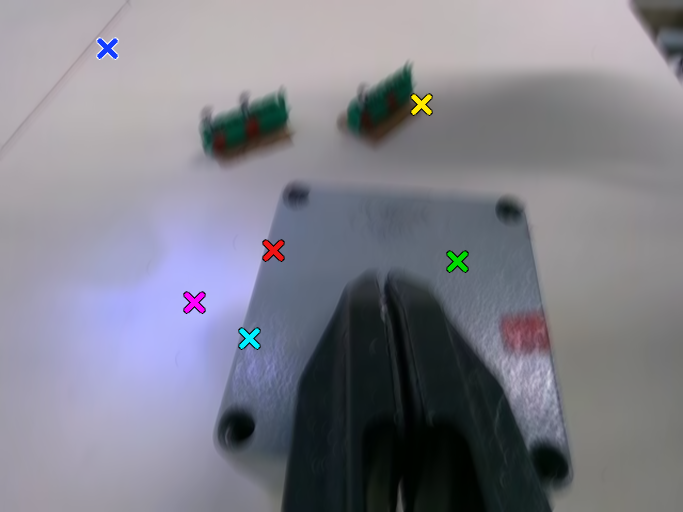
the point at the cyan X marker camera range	9.6 cm.
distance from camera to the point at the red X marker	11.2 cm.
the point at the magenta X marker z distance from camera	16.6 cm.
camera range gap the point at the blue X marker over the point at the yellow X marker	6.4 cm.
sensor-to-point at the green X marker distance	10.8 cm.
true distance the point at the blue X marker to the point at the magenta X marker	24.9 cm.
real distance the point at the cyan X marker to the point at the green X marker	5.6 cm.
